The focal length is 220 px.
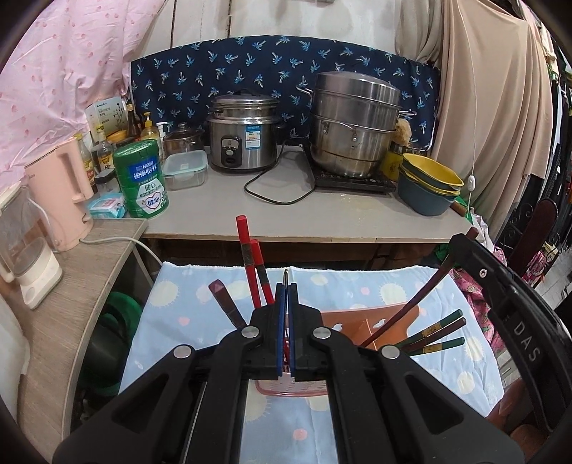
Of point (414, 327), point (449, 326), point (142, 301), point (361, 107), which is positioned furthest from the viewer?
point (142, 301)

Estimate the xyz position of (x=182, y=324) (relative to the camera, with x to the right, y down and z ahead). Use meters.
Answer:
(-0.169, 0.153, 0.307)

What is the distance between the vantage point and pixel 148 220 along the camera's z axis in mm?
491

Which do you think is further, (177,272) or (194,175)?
(194,175)

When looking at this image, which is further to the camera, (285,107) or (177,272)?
(285,107)

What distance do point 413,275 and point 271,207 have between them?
0.396m

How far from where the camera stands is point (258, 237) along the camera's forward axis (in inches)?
18.94

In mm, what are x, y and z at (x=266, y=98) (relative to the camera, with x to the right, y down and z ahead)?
(-64, -431, 615)

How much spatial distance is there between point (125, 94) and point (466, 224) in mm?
1560

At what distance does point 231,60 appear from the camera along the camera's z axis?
674 millimetres

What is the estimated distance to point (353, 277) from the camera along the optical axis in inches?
17.14

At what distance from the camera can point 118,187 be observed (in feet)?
1.816

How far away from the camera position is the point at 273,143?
70.9 cm

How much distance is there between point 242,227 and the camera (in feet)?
0.509

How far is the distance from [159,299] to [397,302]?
45.1 cm

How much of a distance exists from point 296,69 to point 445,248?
3.154ft

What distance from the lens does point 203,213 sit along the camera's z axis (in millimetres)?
532

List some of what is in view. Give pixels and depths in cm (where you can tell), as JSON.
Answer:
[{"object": "grey counter", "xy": [321, 224], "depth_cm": 53.0}, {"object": "basket", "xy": [361, 319], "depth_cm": 22.3}, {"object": "rice cooker", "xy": [243, 139], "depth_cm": 62.9}, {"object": "brown handle", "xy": [223, 299]}, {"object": "green tin", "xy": [141, 178], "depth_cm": 43.0}, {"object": "pink kettle", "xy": [57, 199]}]
